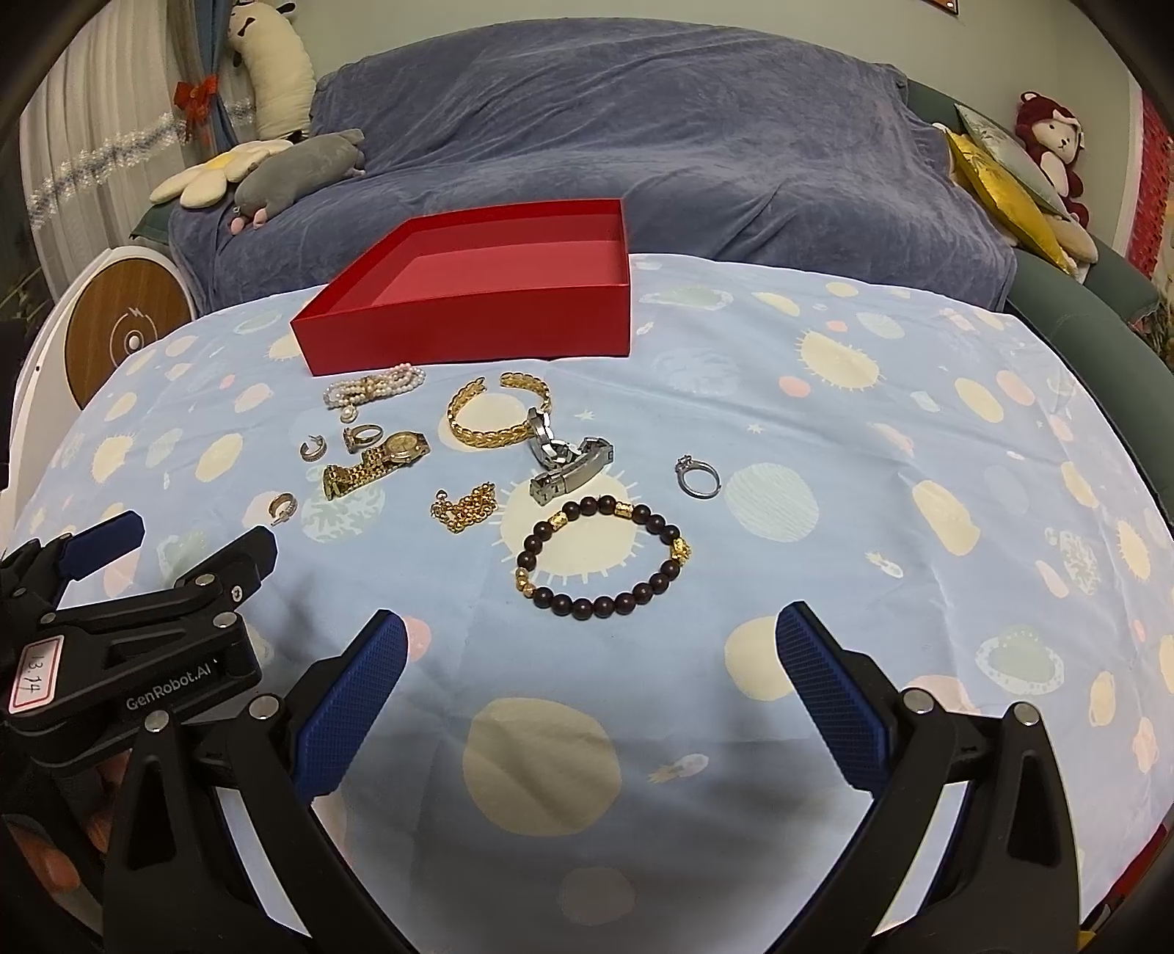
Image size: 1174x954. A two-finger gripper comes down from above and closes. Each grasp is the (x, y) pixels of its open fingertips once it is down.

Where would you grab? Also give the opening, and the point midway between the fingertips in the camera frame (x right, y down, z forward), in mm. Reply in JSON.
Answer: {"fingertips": [[489, 440], [654, 454]], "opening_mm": 83, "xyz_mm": [-9, -15, 222]}

